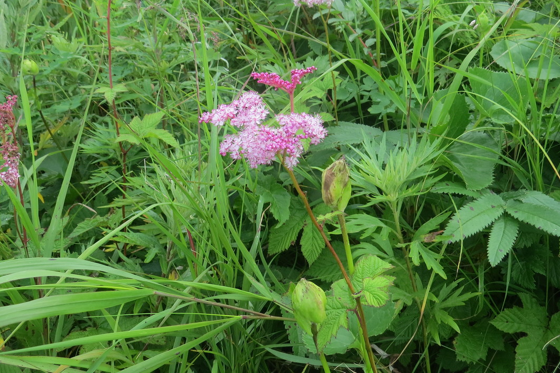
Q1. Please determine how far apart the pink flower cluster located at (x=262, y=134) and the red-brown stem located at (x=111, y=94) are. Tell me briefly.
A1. Roughly 26.9 cm in a straight line.

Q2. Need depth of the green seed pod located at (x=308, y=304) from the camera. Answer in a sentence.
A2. The depth is 46.6 cm.

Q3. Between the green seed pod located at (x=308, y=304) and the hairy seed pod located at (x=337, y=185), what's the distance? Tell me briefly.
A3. Approximately 9.4 cm.

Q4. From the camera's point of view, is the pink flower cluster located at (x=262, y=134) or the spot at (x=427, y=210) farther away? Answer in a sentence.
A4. It's the spot at (x=427, y=210).

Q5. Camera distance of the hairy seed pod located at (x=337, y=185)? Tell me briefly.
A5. Looks like 48.4 cm.

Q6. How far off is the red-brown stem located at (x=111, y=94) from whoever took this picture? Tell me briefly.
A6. 73.3 cm or so.

